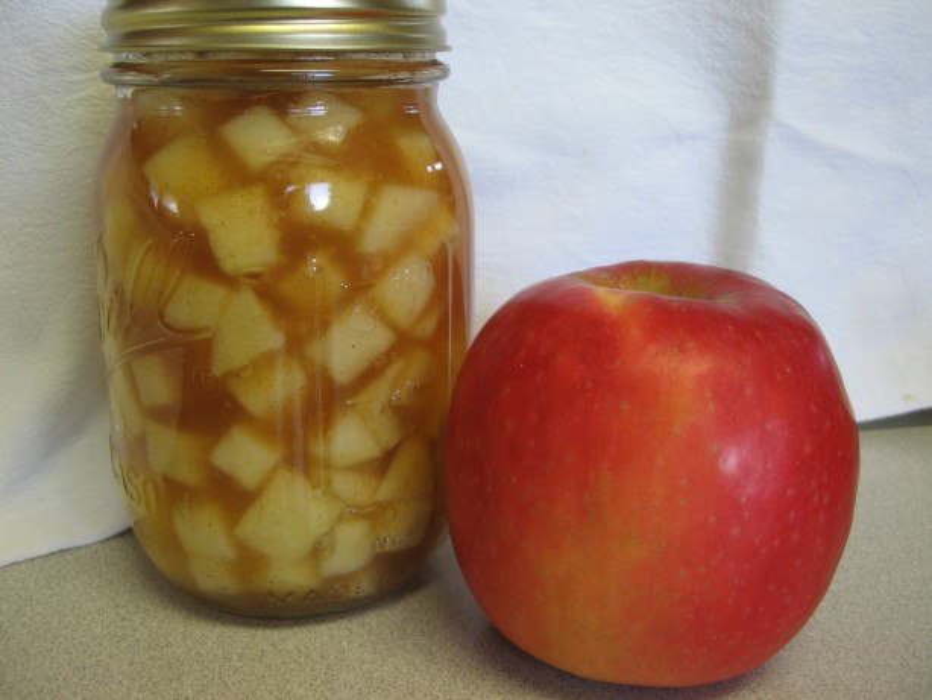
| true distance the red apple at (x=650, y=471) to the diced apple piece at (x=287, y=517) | 0.078 m |
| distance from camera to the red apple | 0.317 m |
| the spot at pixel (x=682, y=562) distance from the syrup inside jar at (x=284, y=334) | 0.089 m |
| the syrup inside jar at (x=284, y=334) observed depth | 0.340 m |
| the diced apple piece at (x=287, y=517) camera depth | 0.350 m |
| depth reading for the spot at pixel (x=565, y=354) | 0.327 m |
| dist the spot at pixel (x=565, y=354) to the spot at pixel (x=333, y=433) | 0.053 m |
